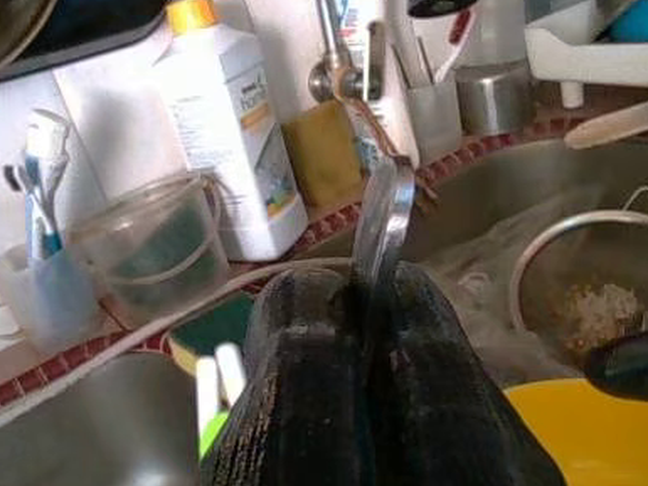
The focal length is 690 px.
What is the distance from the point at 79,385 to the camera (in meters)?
0.536

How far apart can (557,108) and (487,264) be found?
23.1cm

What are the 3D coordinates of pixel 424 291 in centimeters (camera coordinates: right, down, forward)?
(1.3, 0.6, 8.8)

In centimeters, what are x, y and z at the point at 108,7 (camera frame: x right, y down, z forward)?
(-17.5, -19.1, 54.3)

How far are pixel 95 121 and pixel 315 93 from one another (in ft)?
0.770

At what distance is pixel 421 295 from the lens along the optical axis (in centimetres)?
8.7

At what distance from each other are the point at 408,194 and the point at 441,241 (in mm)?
664

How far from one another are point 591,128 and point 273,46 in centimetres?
33.1

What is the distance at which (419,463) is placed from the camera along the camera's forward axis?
0.061m

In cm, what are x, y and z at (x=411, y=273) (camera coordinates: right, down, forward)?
(1.2, 0.4, 9.4)

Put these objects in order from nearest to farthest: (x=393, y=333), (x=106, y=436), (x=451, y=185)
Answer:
(x=393, y=333), (x=106, y=436), (x=451, y=185)

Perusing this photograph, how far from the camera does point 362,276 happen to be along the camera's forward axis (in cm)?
8.8

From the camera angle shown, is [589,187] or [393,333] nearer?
[393,333]

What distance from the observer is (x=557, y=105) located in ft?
2.629

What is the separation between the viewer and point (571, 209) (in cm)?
72.0

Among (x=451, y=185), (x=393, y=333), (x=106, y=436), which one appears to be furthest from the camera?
(x=451, y=185)

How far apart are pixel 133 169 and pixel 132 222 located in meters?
0.129

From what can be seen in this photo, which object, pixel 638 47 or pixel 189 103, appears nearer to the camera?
pixel 189 103

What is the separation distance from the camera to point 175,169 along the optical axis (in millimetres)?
654

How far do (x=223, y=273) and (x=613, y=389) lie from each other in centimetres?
41.5

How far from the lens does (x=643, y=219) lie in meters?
0.639

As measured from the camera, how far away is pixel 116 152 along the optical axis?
618 mm

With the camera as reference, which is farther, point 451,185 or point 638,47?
point 451,185
